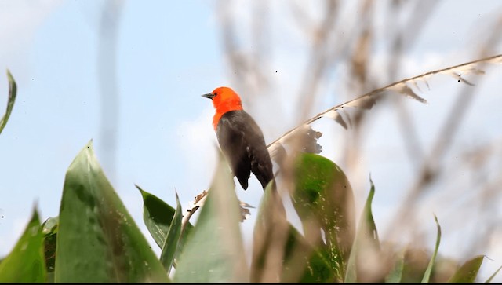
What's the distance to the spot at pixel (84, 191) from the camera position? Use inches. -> 26.5 inches.
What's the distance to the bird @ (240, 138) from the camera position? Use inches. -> 58.4 inches.
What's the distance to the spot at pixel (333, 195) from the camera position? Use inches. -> 29.8 inches.
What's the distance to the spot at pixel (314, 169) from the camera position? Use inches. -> 29.9 inches.
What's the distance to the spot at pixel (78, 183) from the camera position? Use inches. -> 26.6 inches.
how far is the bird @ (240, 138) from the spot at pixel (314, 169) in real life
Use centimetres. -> 72.7 centimetres.
